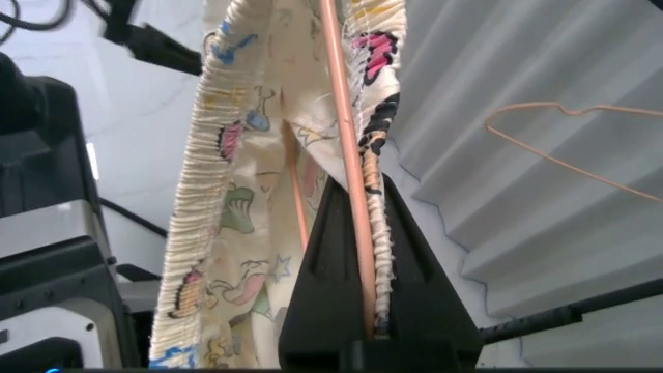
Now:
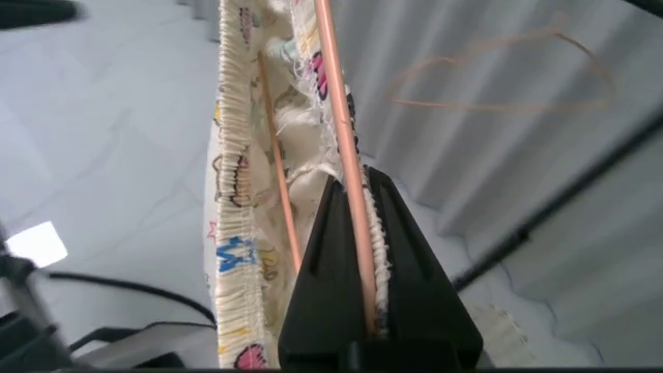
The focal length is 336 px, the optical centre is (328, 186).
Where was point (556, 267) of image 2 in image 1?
[577, 350]
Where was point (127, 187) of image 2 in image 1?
[181, 137]
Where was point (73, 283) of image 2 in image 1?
[109, 212]
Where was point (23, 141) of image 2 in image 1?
[101, 67]
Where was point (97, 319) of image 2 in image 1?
[122, 254]
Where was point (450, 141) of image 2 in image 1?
[505, 189]
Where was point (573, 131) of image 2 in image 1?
[645, 220]
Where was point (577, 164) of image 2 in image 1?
[638, 255]
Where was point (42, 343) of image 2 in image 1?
[103, 274]
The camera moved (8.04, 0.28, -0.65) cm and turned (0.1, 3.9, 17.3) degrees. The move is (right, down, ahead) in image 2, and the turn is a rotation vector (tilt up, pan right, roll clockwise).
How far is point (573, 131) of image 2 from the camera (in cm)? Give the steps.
Match in image 1: (645, 220)
Lens distortion: too large to triangulate
Estimated depth: about 96.8 cm
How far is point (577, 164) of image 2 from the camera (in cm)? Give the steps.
Match in image 1: (638, 255)
Lens distortion: too large to triangulate
Estimated depth: about 97.7 cm
